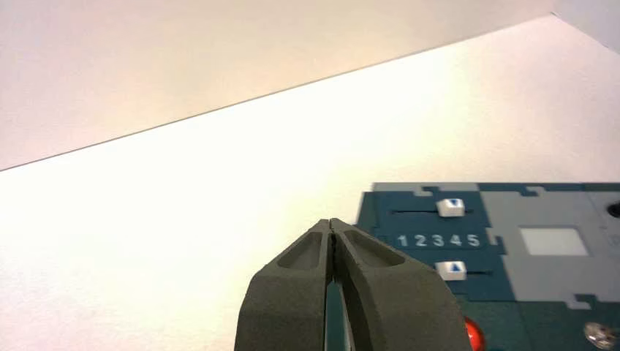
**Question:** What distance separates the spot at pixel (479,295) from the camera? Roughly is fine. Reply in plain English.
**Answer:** The distance between the camera and the spot at pixel (479,295) comes out to 10 inches.

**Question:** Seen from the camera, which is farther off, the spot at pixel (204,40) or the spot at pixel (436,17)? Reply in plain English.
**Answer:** Looking at the spot at pixel (204,40) and the spot at pixel (436,17), the one further back is the spot at pixel (436,17).

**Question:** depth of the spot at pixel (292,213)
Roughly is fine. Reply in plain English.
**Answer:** The distance from the camera to the spot at pixel (292,213) is 15 inches.

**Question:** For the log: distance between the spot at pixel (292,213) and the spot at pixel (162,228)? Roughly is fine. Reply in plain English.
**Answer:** The estimated distance from the spot at pixel (162,228) to the spot at pixel (292,213) is 6 inches.

